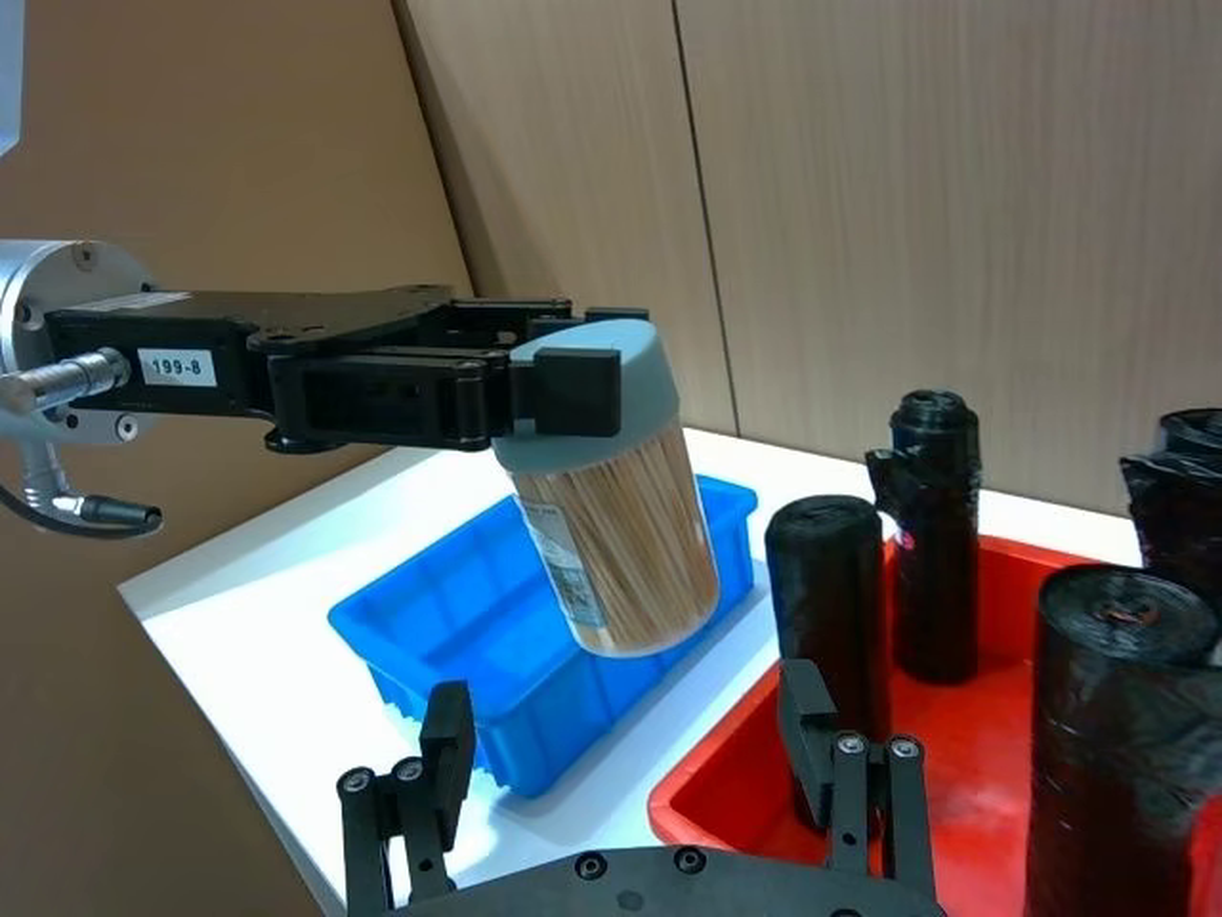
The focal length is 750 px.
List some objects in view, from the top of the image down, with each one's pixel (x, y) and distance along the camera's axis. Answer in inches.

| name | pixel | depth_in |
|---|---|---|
| black wrapped bottle | [930, 476] | 14.0 |
| black wrapped bottle | [823, 554] | 10.9 |
| blue plastic basket | [480, 606] | 21.7 |
| black wrapped bottle | [1127, 715] | 8.1 |
| red plastic bin | [732, 791] | 12.9 |

